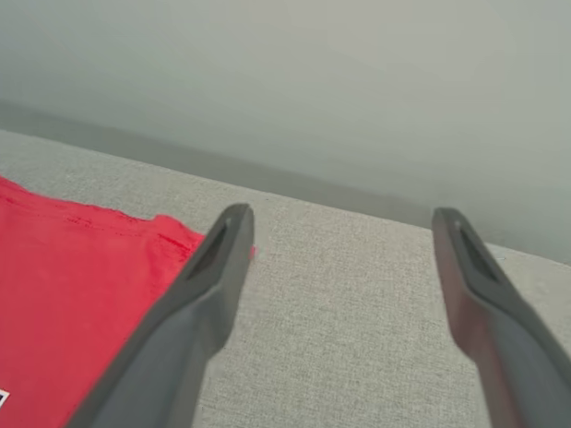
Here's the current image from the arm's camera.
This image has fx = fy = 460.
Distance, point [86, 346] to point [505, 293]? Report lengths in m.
I get 0.283 m.
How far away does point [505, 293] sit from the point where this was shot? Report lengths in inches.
3.1 in or so.
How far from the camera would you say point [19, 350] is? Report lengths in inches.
Approximately 11.7 in.
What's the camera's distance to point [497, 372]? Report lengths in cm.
That's 7.1 cm.
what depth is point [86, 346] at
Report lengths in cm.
Close to 30.1 cm.
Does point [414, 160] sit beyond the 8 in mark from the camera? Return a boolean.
true
